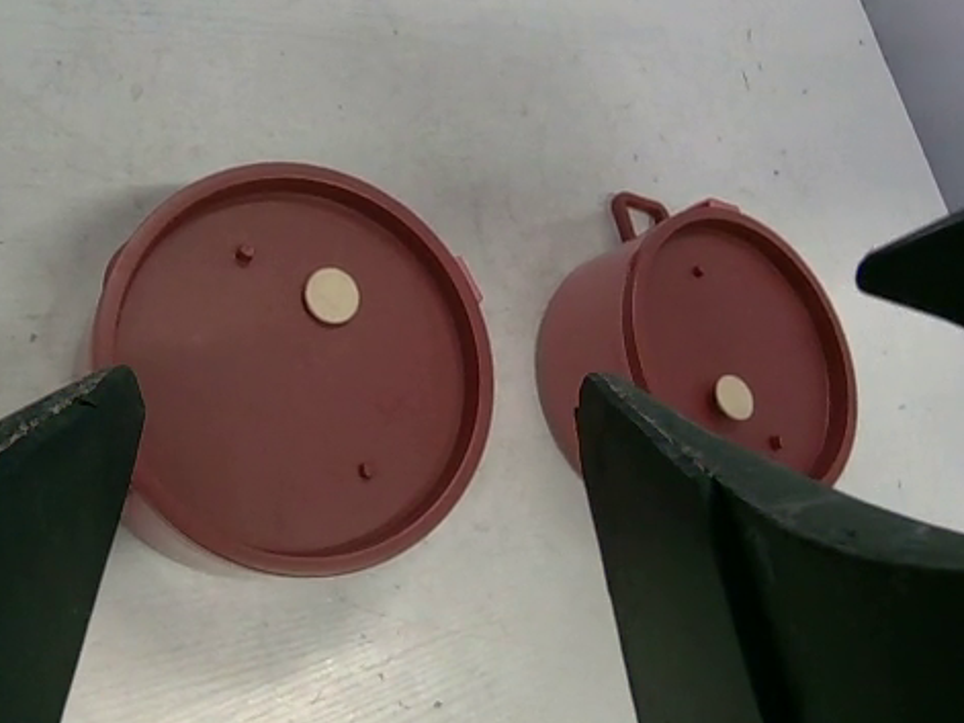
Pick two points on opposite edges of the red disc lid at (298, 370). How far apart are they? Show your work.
Physical size ≈ 14.0 cm
Edges: (234, 171), (361, 565)
Size in pixels = sqrt((361 - 234)^2 + (565 - 171)^2) = 414 px
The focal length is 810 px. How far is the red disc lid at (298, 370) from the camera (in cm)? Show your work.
Distance from the camera = focal length * physical size / size in pixels = 810 * 14.0 / 414 = 27.4 cm
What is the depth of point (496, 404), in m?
0.387
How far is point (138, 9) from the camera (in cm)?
36.5
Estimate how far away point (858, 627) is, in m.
0.061
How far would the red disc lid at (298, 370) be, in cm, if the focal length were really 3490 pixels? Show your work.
Distance from the camera = focal length * physical size / size in pixels = 3490 * 14.0 / 414 = 118.0 cm
